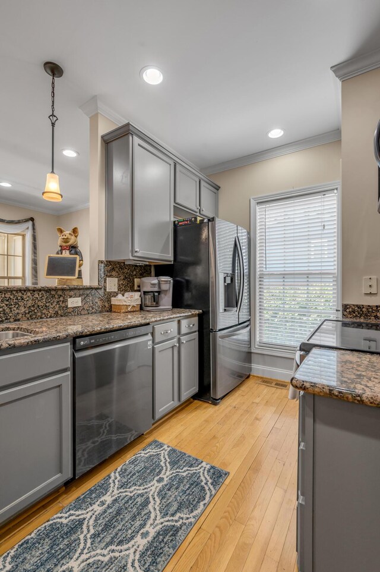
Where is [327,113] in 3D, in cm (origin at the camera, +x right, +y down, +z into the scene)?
(130, -163, 244)

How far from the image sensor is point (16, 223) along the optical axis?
5027mm

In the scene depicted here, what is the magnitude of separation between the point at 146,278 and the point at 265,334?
166cm

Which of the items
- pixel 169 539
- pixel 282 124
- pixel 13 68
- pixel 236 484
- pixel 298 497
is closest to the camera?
pixel 298 497

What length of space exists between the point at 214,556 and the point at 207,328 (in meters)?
1.61

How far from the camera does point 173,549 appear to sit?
117 centimetres

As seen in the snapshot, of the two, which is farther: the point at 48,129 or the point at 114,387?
the point at 48,129

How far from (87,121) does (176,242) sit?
59.1 inches

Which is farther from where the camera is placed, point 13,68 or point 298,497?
point 13,68

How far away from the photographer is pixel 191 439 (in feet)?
6.52

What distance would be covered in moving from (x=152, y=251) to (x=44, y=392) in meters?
1.47

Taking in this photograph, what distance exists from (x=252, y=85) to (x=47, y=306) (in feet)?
7.87

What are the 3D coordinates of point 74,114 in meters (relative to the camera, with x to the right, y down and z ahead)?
(-1.12, -1.66, 2.49)

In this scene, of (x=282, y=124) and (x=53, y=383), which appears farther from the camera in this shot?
(x=282, y=124)

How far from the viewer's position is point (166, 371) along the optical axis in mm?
2168

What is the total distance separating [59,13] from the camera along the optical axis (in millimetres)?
1521

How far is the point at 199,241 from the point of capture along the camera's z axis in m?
2.57

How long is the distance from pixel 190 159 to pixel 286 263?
5.97 ft

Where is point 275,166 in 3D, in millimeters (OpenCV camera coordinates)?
(1033, -1441, 3105)

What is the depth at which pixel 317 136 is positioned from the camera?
279 cm

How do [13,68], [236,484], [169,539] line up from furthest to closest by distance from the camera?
[13,68]
[236,484]
[169,539]

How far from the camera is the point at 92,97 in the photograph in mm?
2232

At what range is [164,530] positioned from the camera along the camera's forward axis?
4.12ft
